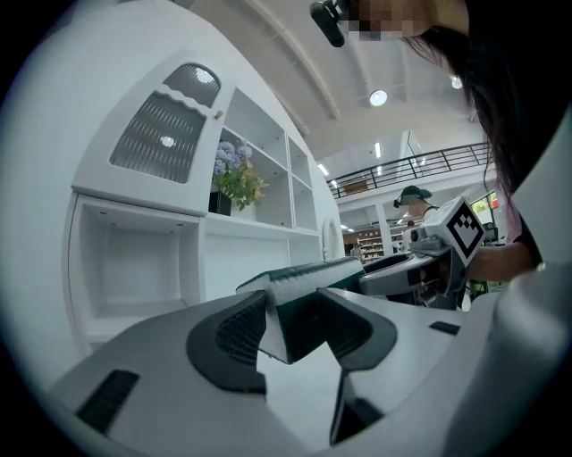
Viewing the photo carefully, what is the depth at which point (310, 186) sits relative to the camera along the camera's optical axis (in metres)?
0.927

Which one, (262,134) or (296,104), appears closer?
(262,134)

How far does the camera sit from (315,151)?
4920 millimetres

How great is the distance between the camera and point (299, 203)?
94.5cm

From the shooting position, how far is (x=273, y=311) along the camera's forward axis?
0.298 feet

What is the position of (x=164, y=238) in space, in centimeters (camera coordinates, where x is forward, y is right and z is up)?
(36.4, -41.7, -4.3)

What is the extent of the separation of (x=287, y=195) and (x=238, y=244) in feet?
1.119

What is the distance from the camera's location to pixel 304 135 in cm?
479.1

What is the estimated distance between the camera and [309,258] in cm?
86.9

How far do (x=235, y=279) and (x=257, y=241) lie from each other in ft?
0.793

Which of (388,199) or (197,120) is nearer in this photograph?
(197,120)

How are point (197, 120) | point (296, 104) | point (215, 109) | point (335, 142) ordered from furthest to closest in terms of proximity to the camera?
point (335, 142)
point (296, 104)
point (215, 109)
point (197, 120)

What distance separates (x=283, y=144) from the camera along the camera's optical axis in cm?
73.2

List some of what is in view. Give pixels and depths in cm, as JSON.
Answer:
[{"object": "pack", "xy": [299, 285], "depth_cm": 10.1}]

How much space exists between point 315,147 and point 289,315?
5881mm

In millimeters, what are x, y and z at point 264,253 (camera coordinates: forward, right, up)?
(769, -133, -157)

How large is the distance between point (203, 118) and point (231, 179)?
0.228 metres

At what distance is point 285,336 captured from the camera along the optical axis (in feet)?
0.283
